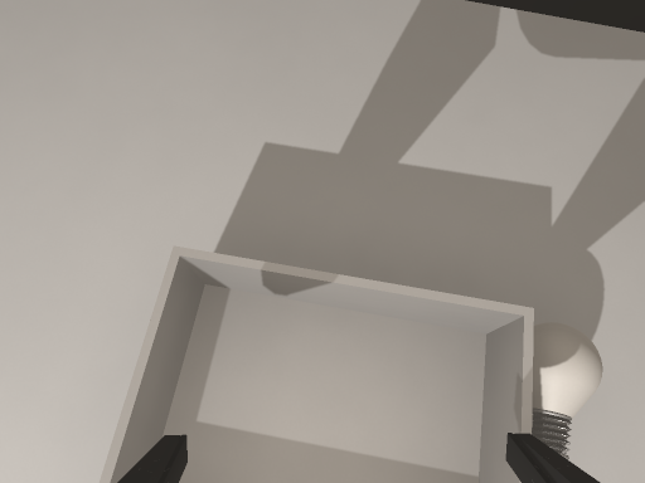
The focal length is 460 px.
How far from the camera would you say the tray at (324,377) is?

6.1 inches.

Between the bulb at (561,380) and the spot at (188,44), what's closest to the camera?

The bulb at (561,380).

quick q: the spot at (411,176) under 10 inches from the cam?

Yes.

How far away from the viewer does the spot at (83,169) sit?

7.4 inches.

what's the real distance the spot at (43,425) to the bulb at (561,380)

6.5 inches.

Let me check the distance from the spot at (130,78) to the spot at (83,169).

1.8 inches.

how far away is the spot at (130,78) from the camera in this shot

8.0 inches.

